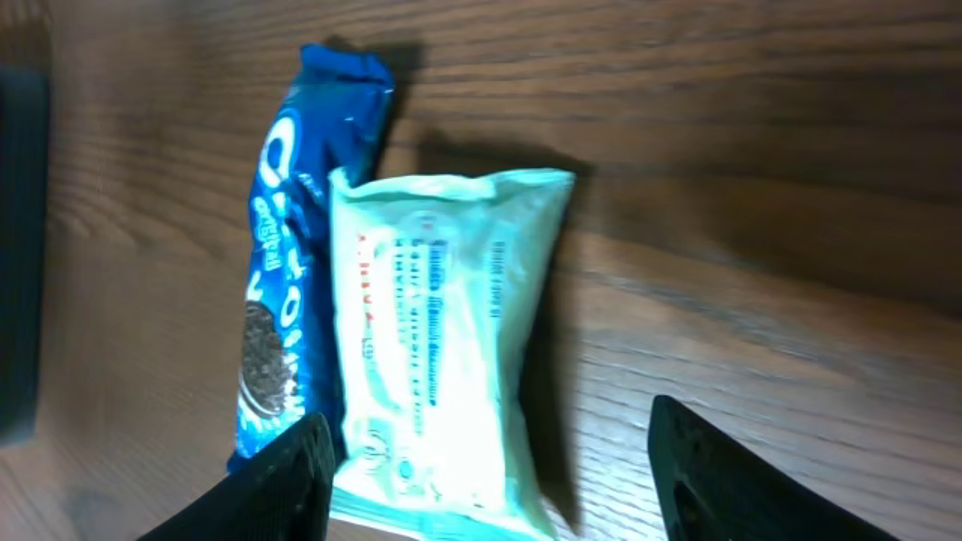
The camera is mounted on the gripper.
(1) In normalised coordinates running from -1 at the left edge to +1 at the right edge, is the blue packet seen at (x=328, y=122)'s horizontal coordinate positive or negative? Format: JSON
Solution: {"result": "negative"}
(2) If you cut the picture in two and binned the half with the blue packet seen at (x=328, y=122), which half, left or right, did you bin? Format: JSON
Solution: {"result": "left"}
(3) To crop the blue packet seen at (x=328, y=122) out of the photo while keeping the pale green wipes packet seen at (x=442, y=238), which edge should you trim from: bottom or top? Format: JSON
Solution: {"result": "top"}
(4) Taking image rows numbered from the top, is the row of the blue packet seen at (x=328, y=122) minus the row of the pale green wipes packet seen at (x=442, y=238) negative or positive? Format: JSON
Solution: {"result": "negative"}
